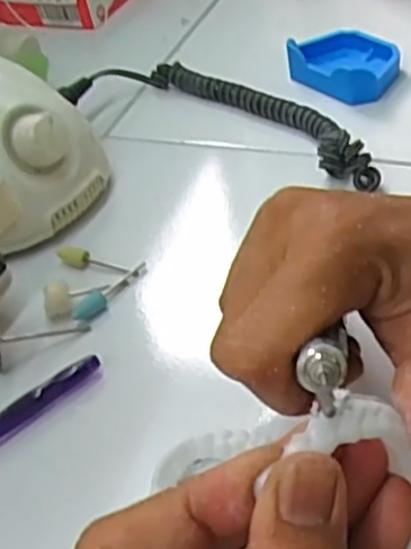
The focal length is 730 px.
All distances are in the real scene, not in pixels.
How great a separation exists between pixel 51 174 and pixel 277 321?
24.9cm

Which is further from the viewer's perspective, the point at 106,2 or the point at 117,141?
the point at 106,2

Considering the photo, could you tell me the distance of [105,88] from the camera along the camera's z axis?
527mm

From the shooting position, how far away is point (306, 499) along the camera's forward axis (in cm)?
16.8

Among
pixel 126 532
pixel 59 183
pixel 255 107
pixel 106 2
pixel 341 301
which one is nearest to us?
pixel 126 532

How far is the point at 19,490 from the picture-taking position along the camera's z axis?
328mm

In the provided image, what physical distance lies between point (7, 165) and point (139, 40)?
0.272m

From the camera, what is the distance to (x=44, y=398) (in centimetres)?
34.2

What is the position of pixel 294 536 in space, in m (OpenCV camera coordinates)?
(0.021, 0.061, 0.167)

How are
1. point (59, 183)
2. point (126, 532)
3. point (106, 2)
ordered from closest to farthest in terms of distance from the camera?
point (126, 532) < point (59, 183) < point (106, 2)

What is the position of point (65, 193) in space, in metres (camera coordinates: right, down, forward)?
(-0.080, -0.047, 0.431)

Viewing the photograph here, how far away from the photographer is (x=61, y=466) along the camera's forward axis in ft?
1.102

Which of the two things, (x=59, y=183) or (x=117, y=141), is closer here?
(x=59, y=183)

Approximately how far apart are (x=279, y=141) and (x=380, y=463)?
31.8 cm

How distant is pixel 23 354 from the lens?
37.3cm

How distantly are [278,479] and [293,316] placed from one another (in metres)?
0.059

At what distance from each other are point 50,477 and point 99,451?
0.024 meters

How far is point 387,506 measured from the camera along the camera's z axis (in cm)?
18.4

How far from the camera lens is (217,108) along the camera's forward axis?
0.512 meters

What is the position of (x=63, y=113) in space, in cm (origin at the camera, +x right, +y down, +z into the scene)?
(-8.3, -9.6, 44.4)

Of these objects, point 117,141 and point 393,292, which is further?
point 117,141

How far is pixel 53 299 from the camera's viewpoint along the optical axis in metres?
0.385

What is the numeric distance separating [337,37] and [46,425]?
0.358 metres
